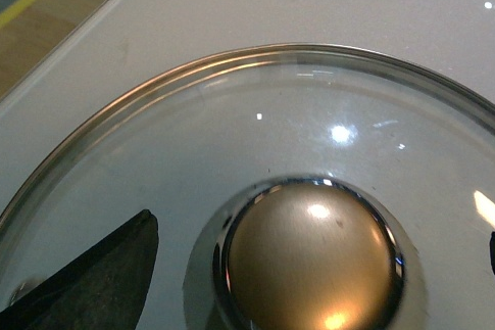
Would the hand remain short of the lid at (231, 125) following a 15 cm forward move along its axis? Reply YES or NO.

NO

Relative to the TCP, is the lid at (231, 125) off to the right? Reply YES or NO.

NO

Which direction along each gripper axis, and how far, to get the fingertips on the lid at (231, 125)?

left by 3.6 cm, down by 2.6 cm, forward by 10.4 cm

